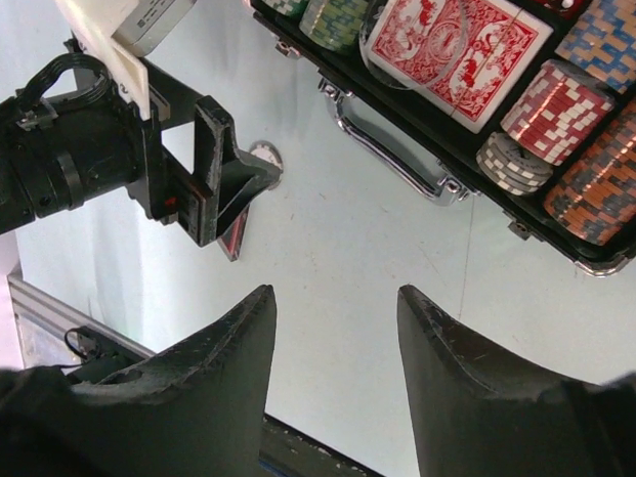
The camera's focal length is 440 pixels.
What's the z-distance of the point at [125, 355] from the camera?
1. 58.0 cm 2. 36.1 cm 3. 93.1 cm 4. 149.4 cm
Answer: 1
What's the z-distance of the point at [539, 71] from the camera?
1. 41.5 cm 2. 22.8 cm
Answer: 2
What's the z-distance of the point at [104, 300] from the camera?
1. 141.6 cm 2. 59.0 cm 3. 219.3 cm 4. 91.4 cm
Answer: 2
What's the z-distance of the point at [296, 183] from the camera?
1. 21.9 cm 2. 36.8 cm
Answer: 2
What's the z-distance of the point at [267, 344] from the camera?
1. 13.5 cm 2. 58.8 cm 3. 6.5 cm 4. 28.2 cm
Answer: 1
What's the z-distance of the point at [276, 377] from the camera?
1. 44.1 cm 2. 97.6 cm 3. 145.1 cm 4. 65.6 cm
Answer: 1
